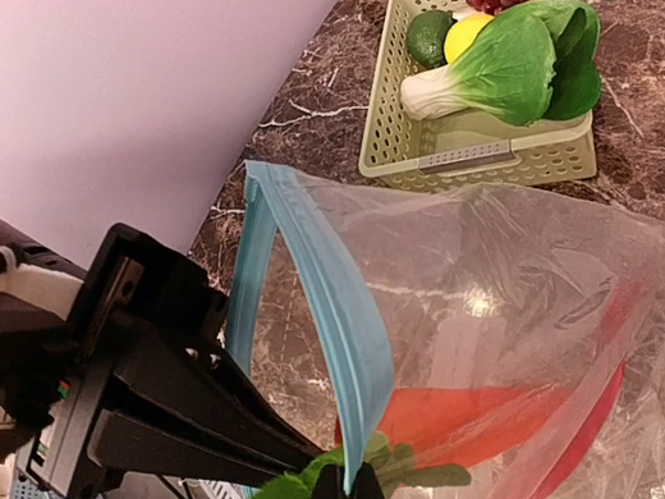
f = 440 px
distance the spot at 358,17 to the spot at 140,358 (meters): 0.699
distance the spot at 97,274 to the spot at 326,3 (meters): 0.830
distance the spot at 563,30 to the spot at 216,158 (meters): 0.609
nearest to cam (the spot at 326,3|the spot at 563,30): spot at 563,30
